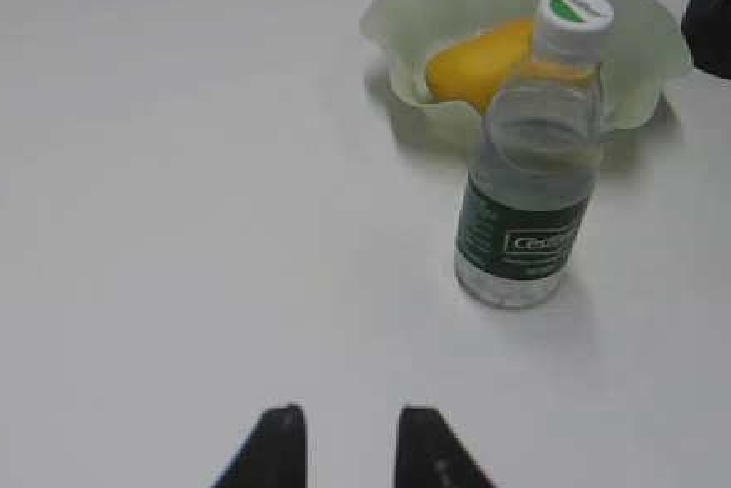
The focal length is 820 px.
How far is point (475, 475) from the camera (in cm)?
9.7
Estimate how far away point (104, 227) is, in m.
0.482
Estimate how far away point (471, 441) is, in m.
0.393
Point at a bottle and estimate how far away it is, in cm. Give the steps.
Location: (535, 163)
Endpoints: (482, 133), (597, 162)
Apparent size = √((597 − 482)² + (162 − 133)²) = 119 px
True size ≈ 5.6 cm
Distance = focal length × true size ÷ apparent size = 820 × 5.6 ÷ 119 = 38.6 cm
